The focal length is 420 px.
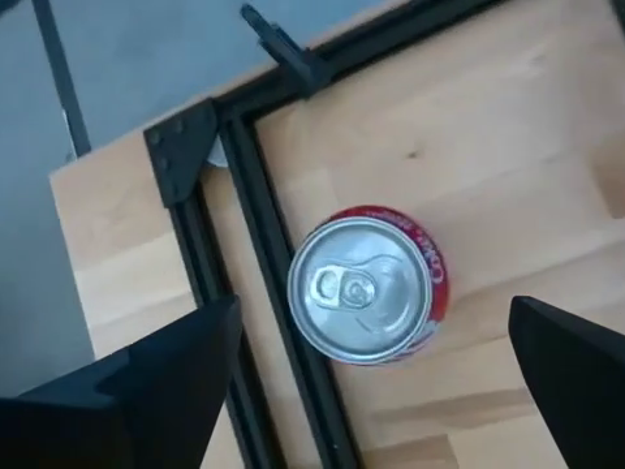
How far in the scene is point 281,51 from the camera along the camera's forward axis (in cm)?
28.0

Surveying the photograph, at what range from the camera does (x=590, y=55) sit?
242 millimetres

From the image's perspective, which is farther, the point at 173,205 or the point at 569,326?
the point at 173,205

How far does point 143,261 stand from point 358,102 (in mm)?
204

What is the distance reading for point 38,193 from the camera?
1.449m

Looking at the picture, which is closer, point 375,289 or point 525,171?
point 375,289

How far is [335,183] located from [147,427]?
24.1cm

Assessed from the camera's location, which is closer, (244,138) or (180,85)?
(244,138)

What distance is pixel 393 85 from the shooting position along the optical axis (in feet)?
0.923

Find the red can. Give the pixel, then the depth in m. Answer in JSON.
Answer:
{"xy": [367, 284], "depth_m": 0.157}

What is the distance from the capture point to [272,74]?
295 mm

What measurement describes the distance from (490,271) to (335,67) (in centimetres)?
16.8

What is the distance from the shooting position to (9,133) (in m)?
1.519

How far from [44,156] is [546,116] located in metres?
1.607

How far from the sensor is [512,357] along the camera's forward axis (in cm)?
25.2

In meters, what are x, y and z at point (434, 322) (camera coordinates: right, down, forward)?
(0.046, 0.033, 0.158)

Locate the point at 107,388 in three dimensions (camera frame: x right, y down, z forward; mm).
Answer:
(-29, 22, 62)

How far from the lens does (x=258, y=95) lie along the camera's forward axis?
0.990ft
